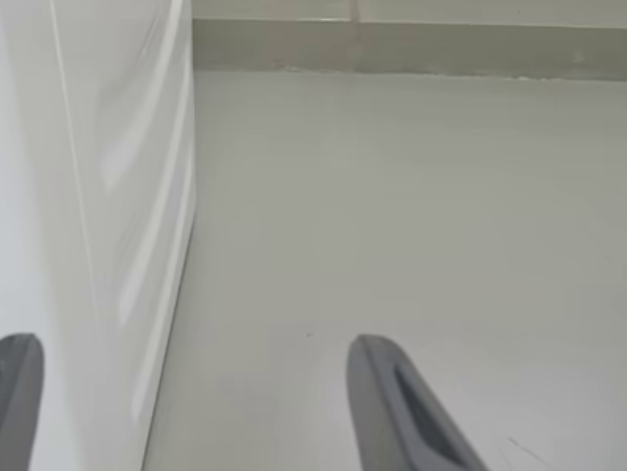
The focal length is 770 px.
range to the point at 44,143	10.4 in.
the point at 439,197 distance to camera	31.0 in.
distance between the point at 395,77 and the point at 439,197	9.9 in.
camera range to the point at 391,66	39.0 in.
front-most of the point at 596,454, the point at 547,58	The point at 596,454.
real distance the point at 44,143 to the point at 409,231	20.2 in.
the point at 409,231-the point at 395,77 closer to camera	The point at 409,231.
